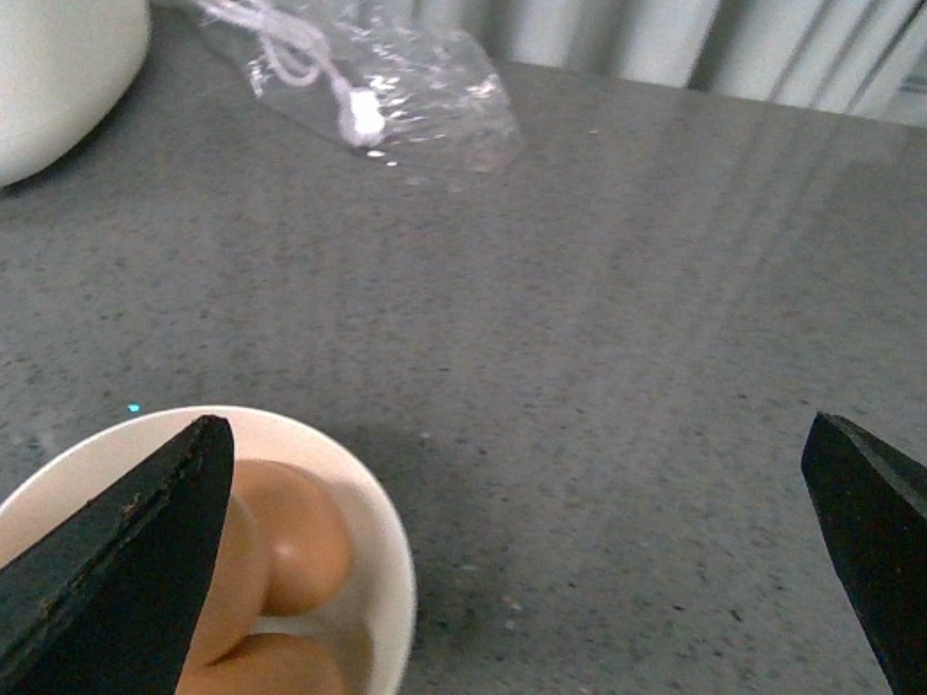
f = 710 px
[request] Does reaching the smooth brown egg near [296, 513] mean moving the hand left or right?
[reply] left
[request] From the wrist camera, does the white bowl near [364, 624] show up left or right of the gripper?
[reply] left
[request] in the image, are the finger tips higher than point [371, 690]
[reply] yes
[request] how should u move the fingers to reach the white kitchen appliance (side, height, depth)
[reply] left: 7.3in, up: 0.7in and forward: 8.8in
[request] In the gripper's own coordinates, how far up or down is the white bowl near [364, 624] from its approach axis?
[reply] down: 4.6in
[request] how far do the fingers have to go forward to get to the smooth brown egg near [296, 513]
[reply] 2.7in
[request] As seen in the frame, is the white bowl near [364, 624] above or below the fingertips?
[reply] below
